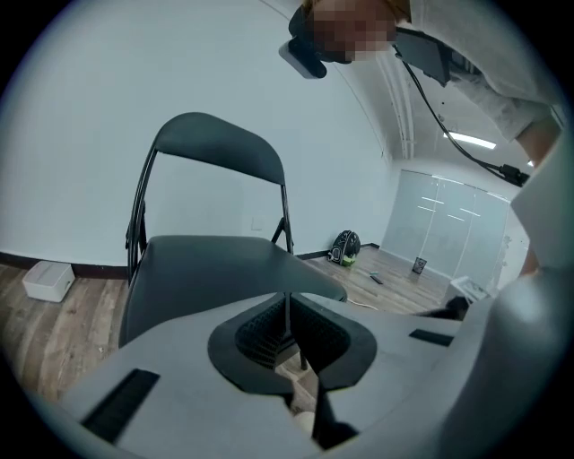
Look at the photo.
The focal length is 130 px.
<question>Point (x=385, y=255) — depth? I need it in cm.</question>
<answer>That's 247.3 cm.</answer>
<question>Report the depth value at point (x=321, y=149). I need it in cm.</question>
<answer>Its depth is about 103.6 cm.</answer>
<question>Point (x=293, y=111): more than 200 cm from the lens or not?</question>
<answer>no</answer>
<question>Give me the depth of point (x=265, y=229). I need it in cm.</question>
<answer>Approximately 92.8 cm.</answer>
